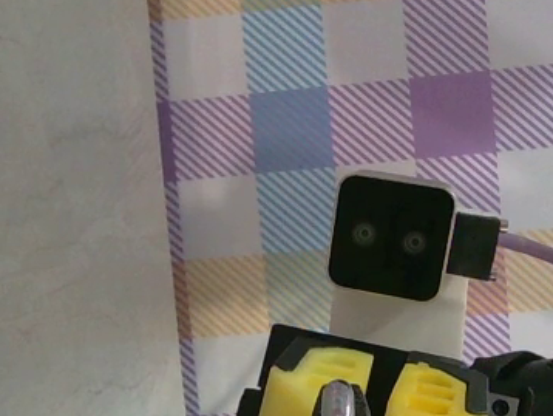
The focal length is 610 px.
Q: How far back from the lens is the point at (161, 75)? Give it in m. Leave out the unit.
A: 0.70
Q: What is the distance between the point at (88, 359) and the point at (61, 249), measured point to point? Give it in m. Leave out the unit.
A: 0.08
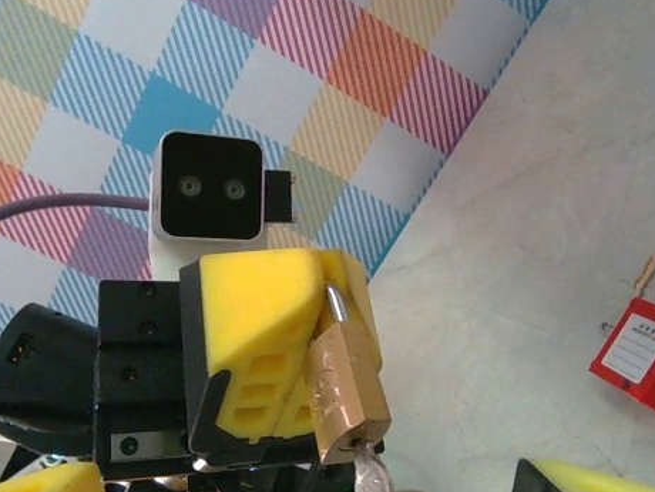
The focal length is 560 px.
Q: How far back from the lens is the point at (333, 334)? Give it in m. Leave out the unit.
A: 0.13
Q: What is the distance between the point at (333, 334) and the point at (523, 227), measured point to point? Give it in m. Leave out the unit.
A: 0.36
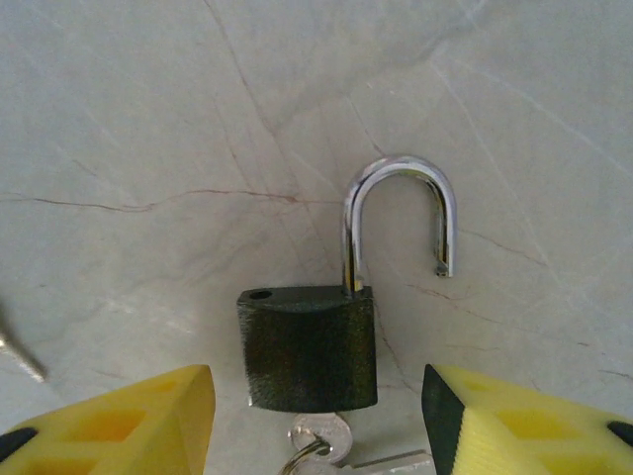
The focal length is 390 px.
Q: How far back from the lens is the point at (57, 162)? Give it in m. Leave out the unit.
A: 0.10
Q: What is the distance between the point at (630, 354) and the point at (616, 72), measured point to point? Give it in m. Leave out the unit.
A: 0.07
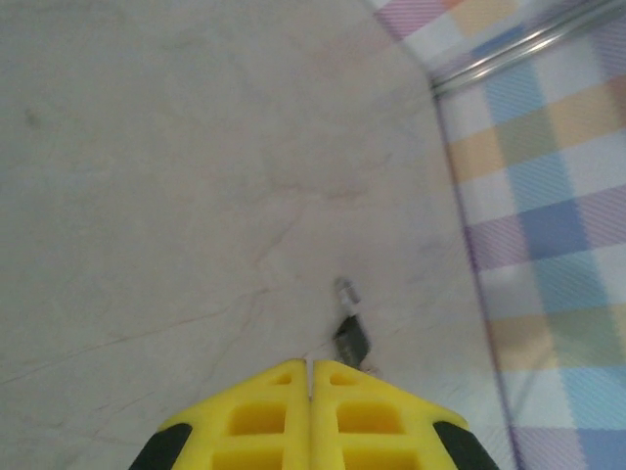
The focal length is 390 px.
Q: How far back from the lens is the point at (77, 258)? Give it in m. Leave out the unit.
A: 0.17
Q: What is the distance between the point at (263, 84) and the point at (559, 359), measured point to point? Give it in m. Leave out the unit.
A: 0.62
